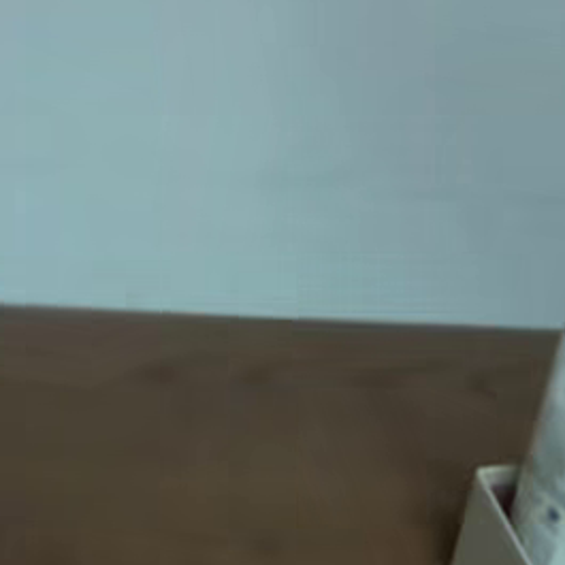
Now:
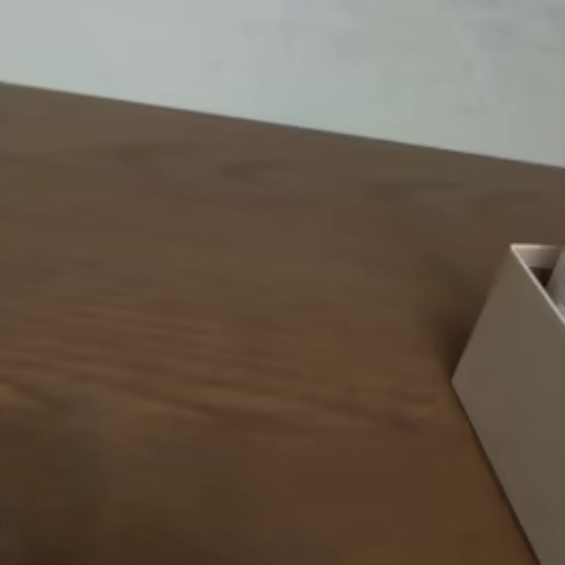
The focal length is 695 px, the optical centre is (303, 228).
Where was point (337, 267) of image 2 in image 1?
[341, 472]
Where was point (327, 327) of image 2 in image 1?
[332, 539]
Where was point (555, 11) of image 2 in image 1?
[522, 201]
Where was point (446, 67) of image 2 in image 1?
[431, 257]
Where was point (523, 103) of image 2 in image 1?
[506, 279]
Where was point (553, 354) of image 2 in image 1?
out of view
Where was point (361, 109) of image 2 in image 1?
[359, 300]
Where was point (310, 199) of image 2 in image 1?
[315, 400]
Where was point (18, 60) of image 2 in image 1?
[53, 288]
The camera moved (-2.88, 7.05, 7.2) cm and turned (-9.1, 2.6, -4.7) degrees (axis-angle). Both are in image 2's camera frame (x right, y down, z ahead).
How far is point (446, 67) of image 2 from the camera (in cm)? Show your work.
In image 1: (431, 257)
Lens distortion: small
Without the rotation = (431, 257) rotated by (9.1, -2.6, 4.7) degrees = (401, 156)
Disparity in y = 156 - 67 = 89 px
Pixels from centre = 156 - 228 = -72 px
Depth = (focal length · move down - pixels from centre · move ahead) / disparity = (695 · 7.05 - (-72) · 7.2) / 89 = (4899.75 - (-518.4)) / 89 = 5418.15 / 89 = 60.9 cm
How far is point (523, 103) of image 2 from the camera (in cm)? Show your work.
In image 1: (506, 279)
Lens distortion: small
Without the rotation = (506, 279) rotated by (9.1, -2.6, 4.7) degrees = (472, 184)
Disparity in y = 184 - 103 = 81 px
Pixels from centre = 184 - 228 = -44 px
Depth = (focal length · move down - pixels from centre · move ahead) / disparity = (695 · 7.05 - (-44) · 7.2) / 81 = (4899.75 - (-316.8)) / 81 = 5216.55 / 81 = 64.4 cm
